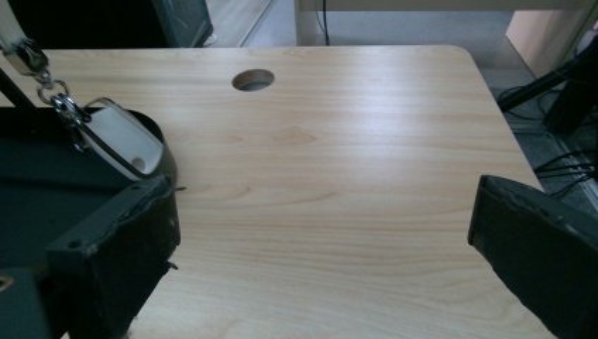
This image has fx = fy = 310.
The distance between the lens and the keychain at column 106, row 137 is 219 millimeters.
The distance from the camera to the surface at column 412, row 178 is 235 millimeters.
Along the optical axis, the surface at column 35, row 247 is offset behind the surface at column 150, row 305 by 31 millimeters.
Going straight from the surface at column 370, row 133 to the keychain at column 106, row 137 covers 210 millimeters.
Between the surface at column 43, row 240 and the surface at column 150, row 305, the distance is 103 millimeters.
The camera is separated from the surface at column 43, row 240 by 215 millimeters.
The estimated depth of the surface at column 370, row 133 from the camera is 275 millimeters.
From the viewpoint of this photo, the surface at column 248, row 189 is 238 millimeters away.
